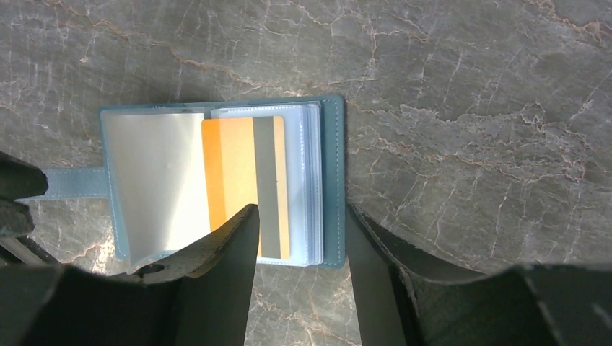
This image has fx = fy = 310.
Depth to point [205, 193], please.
7.7 inches.
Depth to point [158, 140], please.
7.4 inches.
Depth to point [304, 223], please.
7.4 inches.
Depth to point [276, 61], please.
7.4 inches.
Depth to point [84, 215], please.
9.6 inches.
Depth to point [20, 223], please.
4.9 inches.
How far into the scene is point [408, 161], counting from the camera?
6.9 inches.
